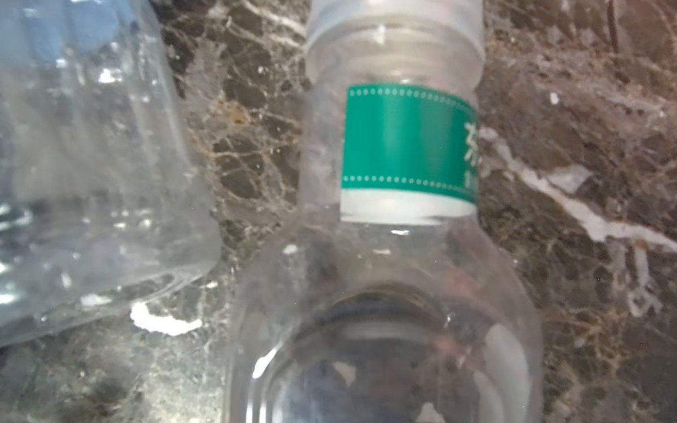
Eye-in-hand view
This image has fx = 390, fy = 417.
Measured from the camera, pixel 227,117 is 124 millimetres away.
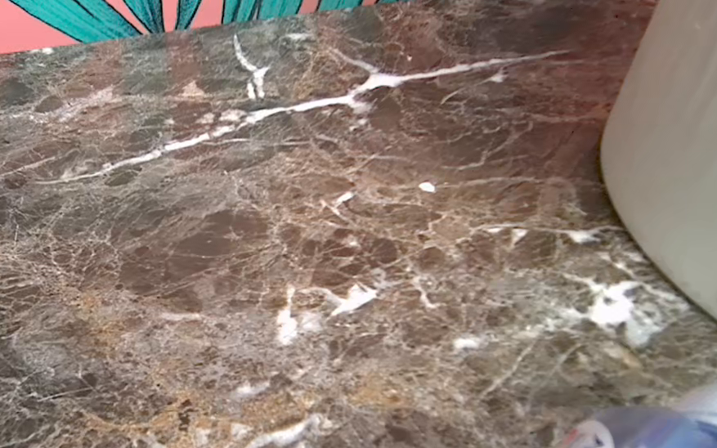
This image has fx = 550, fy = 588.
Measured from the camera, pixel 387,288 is 230 millimetres away.
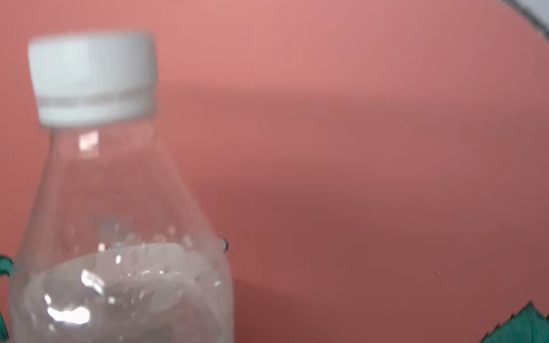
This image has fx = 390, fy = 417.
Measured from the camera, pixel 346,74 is 364 millimetres away.
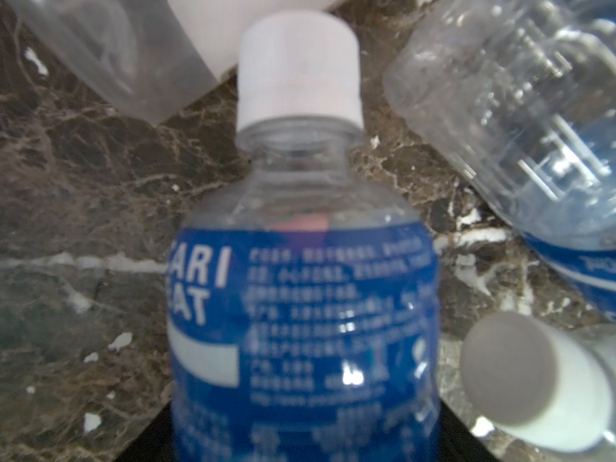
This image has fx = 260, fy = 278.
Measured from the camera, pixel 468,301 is 112 millimetres away.
